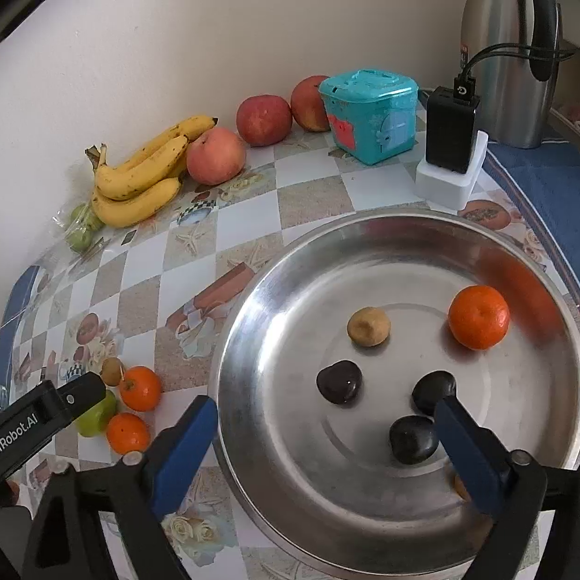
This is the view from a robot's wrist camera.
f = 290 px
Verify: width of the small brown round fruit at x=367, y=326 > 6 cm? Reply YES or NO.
NO.

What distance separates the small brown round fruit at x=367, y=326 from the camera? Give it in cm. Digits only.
16.9

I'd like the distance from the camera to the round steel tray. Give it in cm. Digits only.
16.0

